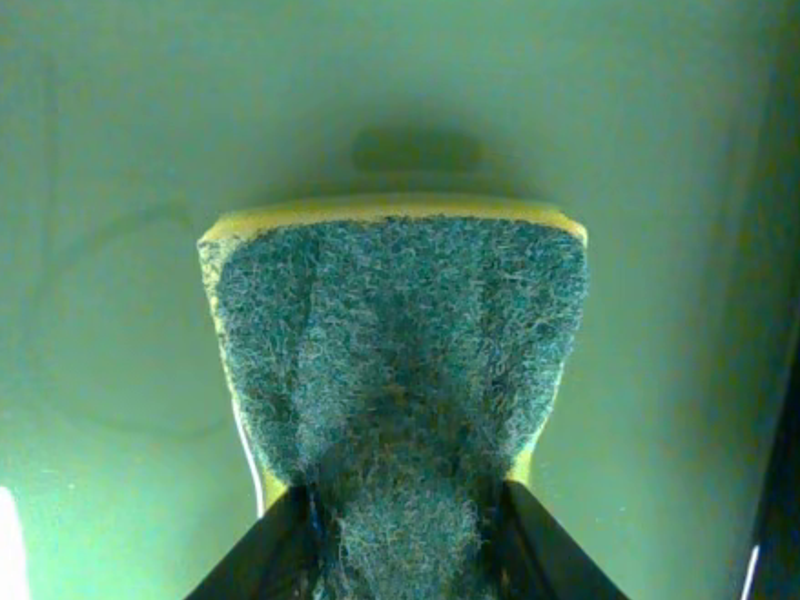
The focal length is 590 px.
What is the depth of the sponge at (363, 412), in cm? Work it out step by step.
Physical span ~ 4.6 cm
Endpoints: (234, 412), (549, 412)
Span in the image = 549 - 234 = 315 px
Distance from the camera = focal length * physical span / span in the image = 590 * 4.6 / 315 = 8.6 cm
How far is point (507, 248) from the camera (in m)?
0.08
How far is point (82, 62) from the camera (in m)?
0.10
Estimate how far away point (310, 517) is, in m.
0.09
